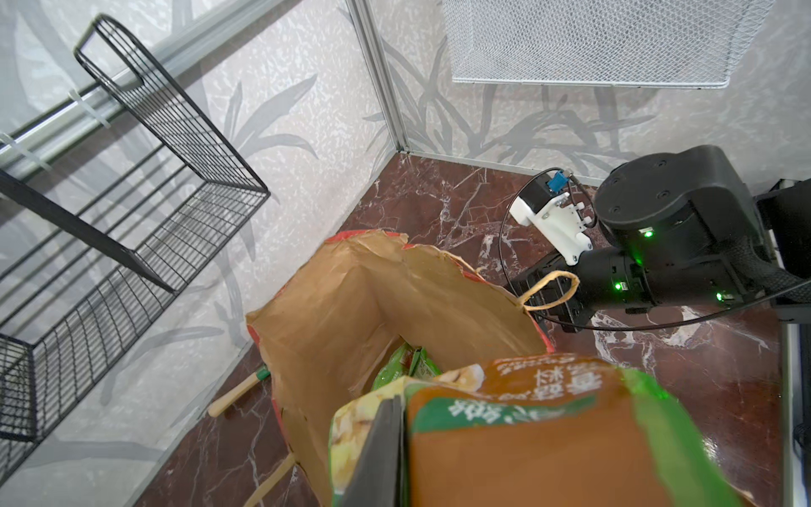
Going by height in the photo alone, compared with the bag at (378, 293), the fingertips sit lower.
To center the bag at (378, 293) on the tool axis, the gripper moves 3.1 cm left and 11.4 cm down.
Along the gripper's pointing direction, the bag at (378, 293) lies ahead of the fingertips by 23.2 cm.
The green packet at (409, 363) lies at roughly 41.5 cm from the camera.
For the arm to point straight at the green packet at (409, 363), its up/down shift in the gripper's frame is 23.5 cm down.
